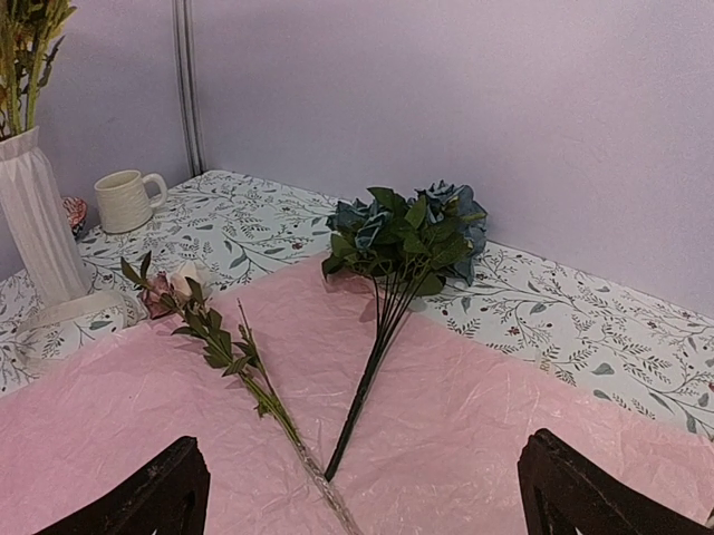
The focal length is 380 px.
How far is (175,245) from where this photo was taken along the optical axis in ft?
1.80

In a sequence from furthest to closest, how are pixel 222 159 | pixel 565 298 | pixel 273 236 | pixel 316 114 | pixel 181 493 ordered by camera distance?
pixel 222 159 → pixel 316 114 → pixel 273 236 → pixel 565 298 → pixel 181 493

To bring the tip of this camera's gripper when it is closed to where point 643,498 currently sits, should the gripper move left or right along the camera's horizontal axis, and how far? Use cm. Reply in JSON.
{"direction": "right", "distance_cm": 5.5}

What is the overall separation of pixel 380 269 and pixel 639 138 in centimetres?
38.7

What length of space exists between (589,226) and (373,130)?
0.36 metres

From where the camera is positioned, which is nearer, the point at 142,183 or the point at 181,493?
the point at 181,493

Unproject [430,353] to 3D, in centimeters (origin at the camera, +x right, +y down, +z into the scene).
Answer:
(7.3, 9.0, 37.6)

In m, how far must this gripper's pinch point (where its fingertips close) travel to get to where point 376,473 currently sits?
0.21

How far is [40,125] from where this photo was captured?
48.5 centimetres

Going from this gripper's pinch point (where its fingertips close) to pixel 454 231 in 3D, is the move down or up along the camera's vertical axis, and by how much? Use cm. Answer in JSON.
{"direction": "up", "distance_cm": 9.3}

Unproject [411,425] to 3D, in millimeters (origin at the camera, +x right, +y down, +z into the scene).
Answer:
(45, 138, 308)

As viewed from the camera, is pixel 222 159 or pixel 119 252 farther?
pixel 222 159

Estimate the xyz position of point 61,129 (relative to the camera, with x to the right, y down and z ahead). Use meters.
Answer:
(-0.553, -0.253, 0.526)

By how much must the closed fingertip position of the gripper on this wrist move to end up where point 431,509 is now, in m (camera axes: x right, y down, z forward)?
(0.053, 0.132, 0.148)

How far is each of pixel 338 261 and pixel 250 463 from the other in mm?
258

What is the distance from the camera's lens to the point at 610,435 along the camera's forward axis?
282mm

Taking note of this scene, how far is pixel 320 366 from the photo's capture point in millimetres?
363

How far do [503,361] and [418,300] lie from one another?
0.13m

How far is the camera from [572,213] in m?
0.48

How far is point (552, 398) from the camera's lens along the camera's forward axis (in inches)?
12.82

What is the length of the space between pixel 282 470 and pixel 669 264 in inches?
22.09

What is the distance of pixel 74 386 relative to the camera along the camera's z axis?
12.11 inches

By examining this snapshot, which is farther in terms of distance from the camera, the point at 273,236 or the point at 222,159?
the point at 222,159

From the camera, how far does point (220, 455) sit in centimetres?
27.1

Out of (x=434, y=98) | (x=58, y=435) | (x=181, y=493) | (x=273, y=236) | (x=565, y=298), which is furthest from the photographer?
(x=273, y=236)

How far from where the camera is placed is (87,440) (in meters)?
0.26

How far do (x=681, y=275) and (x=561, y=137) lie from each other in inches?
10.88
